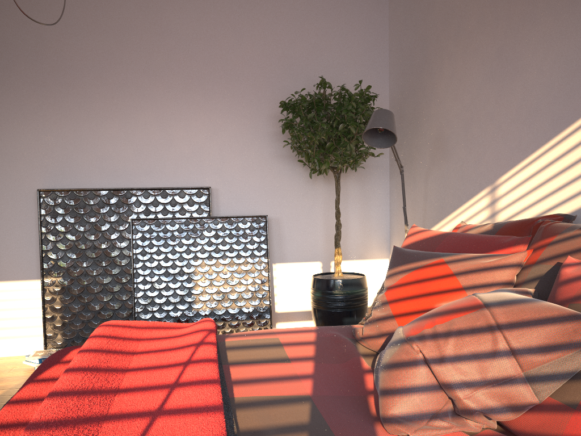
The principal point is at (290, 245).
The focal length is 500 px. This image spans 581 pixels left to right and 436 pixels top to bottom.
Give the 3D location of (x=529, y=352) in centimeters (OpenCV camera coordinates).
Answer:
(57, 26, 120)

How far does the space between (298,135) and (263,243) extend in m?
0.88

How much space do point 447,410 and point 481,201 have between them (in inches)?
74.5

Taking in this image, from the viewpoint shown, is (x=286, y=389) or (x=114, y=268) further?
(x=114, y=268)

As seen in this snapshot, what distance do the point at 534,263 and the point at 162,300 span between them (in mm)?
2652

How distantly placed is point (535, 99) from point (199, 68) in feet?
8.13

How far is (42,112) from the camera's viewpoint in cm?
370

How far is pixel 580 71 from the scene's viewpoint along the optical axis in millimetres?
2128

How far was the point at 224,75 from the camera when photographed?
3.92 m

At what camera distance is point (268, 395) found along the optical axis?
146cm

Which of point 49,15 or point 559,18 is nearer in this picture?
point 559,18

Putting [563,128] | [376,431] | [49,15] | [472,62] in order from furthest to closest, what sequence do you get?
[49,15]
[472,62]
[563,128]
[376,431]

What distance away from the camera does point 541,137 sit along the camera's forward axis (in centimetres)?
238

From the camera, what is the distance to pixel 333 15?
4.05 metres

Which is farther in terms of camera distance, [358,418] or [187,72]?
[187,72]

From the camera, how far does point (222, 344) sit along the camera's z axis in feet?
6.35

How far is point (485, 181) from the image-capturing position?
9.32 ft

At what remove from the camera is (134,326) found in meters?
2.09

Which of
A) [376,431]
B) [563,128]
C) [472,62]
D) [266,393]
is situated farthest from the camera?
[472,62]

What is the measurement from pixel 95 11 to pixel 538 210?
131 inches

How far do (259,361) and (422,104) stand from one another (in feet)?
8.36

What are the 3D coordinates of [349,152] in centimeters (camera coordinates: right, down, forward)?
(42, -66, 356)

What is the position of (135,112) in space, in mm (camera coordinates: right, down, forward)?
(-1179, -1010, 3817)
